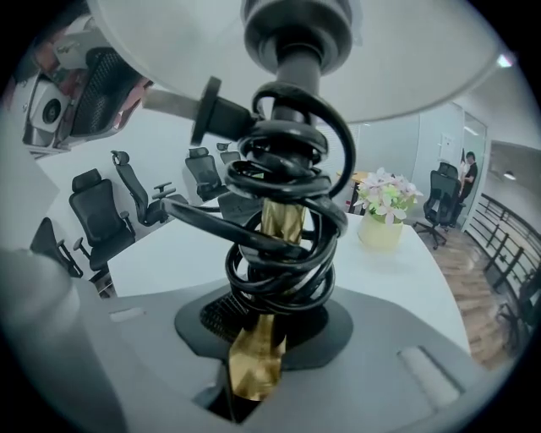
### Determine the distance from the spot at column 155, row 183 to the spot at column 204, row 170. Measure in centimeters.
71 centimeters.

### Relative to the spot at column 185, row 147, how far back does the spot at column 335, row 161 sit (centimeters)?
27 centimeters.

### The spot at column 204, row 170 closer than 300 centimeters to the lens?
Yes.

